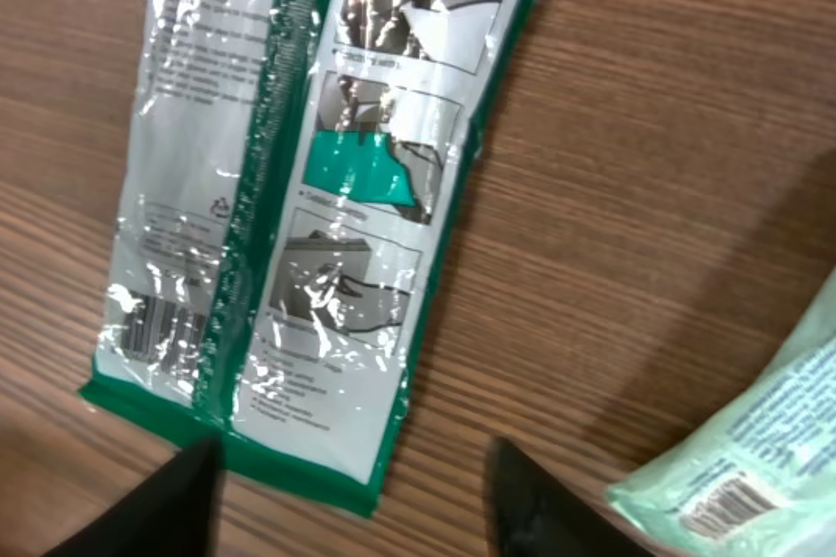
If the image is rotated 180 degrees, which side of the packet at (315, 102) does the barcode at (735, 503) end up on: left or right? left
Along the camera's left-right direction, which way would the packet at (315, 102) have to move to get closer to the barcode at (735, 503): right or left? right
Reading the photo row by row from the bottom, which of the packet at (315, 102) or the barcode at (735, 503) would you reach first? the barcode
